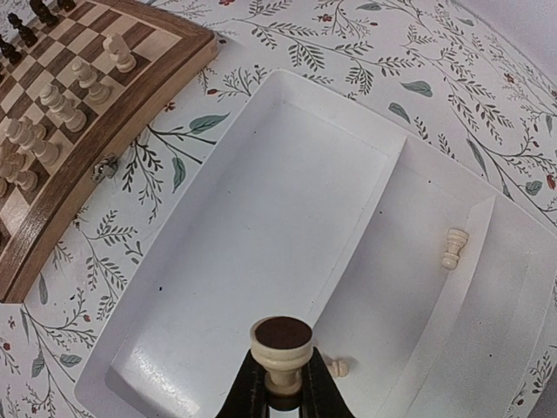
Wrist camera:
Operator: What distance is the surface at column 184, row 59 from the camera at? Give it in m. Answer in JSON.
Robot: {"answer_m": 0.208}
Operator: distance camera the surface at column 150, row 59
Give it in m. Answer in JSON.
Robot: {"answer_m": 0.209}
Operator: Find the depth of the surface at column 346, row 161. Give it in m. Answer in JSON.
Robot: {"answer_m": 0.210}
